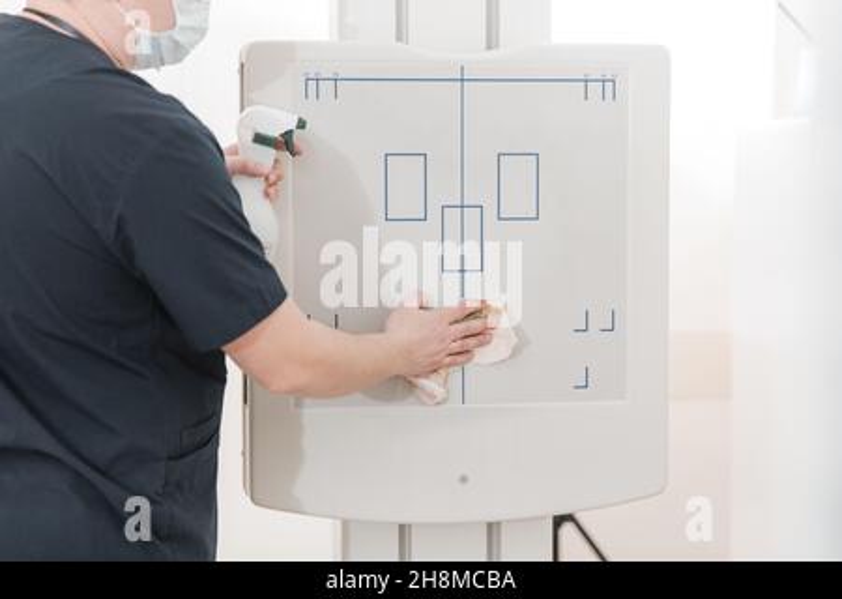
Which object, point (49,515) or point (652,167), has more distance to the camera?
point (652,167)
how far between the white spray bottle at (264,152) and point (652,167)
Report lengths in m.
0.54
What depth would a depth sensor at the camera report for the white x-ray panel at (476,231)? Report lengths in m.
2.07
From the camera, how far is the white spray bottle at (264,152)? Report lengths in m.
1.98
